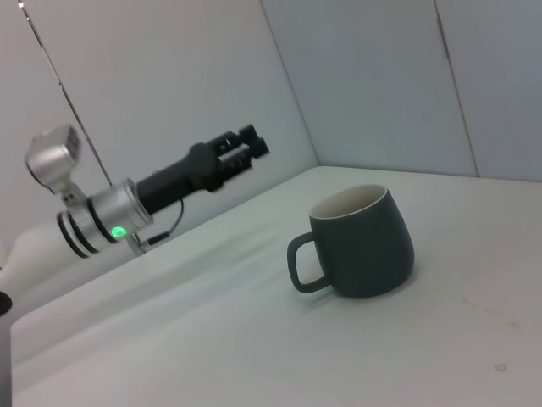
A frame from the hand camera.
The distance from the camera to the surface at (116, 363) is 54.5 cm.
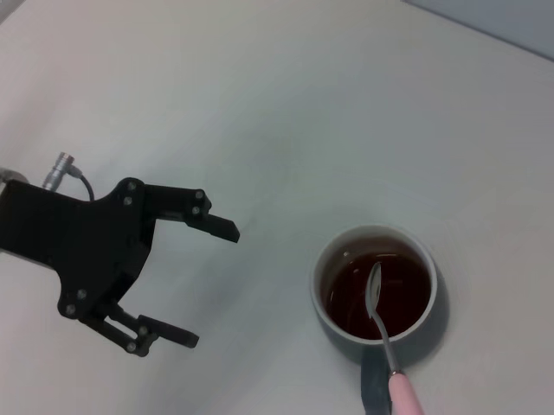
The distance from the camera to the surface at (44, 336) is 47.7 cm.
